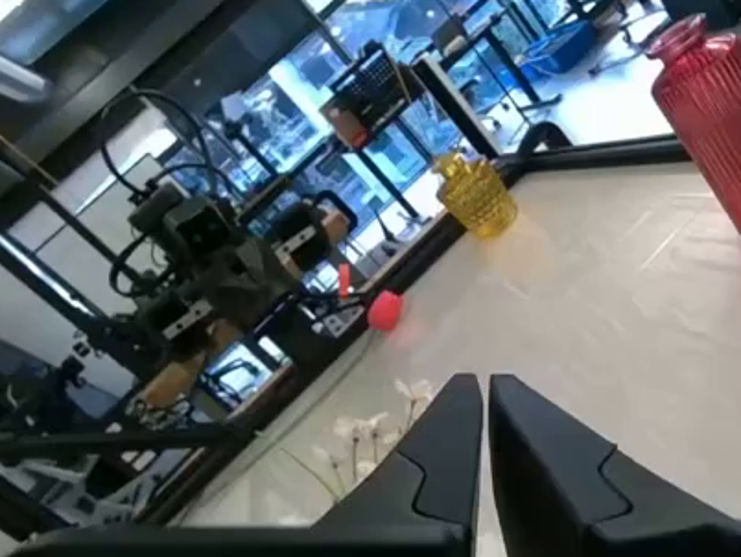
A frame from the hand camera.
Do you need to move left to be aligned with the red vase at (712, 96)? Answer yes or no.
No.

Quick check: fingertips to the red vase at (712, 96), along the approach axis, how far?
23.6 cm.

